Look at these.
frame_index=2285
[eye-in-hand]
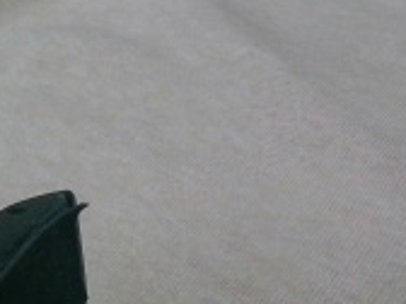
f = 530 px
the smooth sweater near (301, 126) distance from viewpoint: 20.5 cm
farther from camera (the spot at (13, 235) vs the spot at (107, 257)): the spot at (107, 257)
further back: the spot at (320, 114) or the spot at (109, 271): the spot at (320, 114)
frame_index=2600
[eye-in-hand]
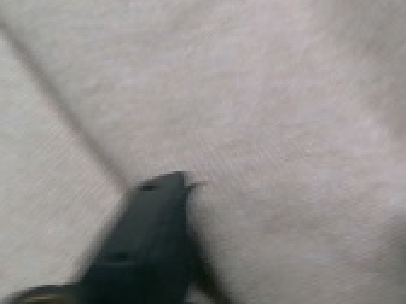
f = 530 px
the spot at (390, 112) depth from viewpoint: 11.5 cm
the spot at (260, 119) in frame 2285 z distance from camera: 21.2 cm
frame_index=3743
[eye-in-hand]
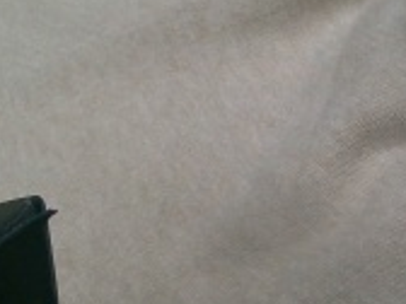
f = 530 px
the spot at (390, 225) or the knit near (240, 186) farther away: the knit near (240, 186)
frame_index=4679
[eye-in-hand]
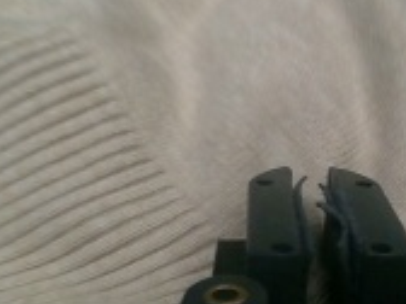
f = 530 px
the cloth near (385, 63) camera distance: 15.2 cm
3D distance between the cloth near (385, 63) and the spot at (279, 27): 3.5 cm
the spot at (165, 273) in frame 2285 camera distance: 16.0 cm
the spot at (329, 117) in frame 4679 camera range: 14.0 cm
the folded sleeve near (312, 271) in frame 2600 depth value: 9.2 cm
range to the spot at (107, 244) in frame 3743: 15.6 cm
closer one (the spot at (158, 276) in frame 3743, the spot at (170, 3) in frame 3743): the spot at (158, 276) in frame 3743
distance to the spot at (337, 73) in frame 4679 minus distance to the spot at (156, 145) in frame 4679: 2.4 cm
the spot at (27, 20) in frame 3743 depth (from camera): 24.2 cm
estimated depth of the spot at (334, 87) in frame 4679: 14.7 cm
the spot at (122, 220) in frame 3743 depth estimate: 16.1 cm
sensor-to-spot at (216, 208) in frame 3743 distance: 15.7 cm
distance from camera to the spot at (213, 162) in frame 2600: 10.6 cm
